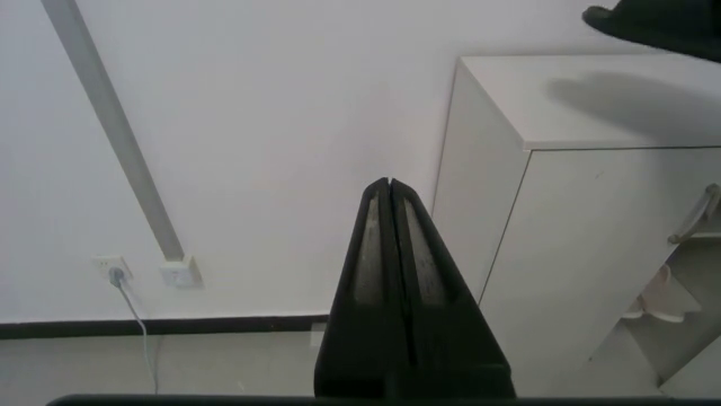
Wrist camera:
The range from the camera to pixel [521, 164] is 12.4 in.
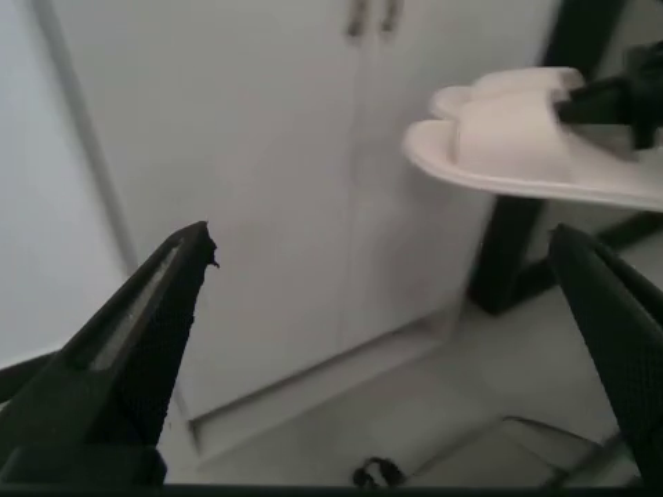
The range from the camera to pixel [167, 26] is 10.1 in.
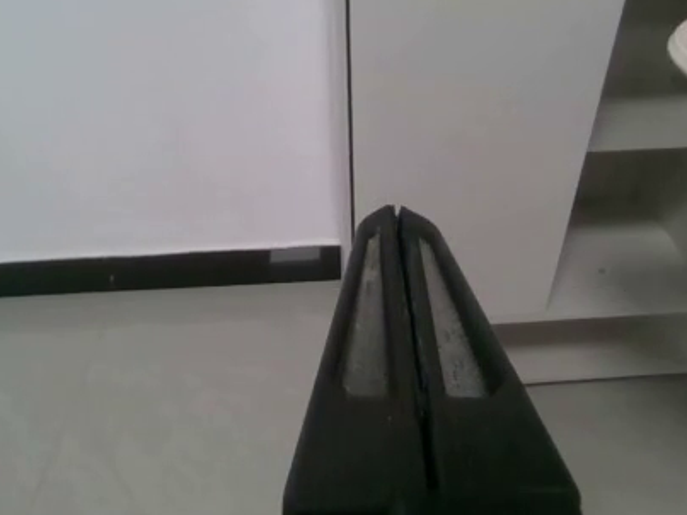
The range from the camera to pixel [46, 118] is 25.0 in.
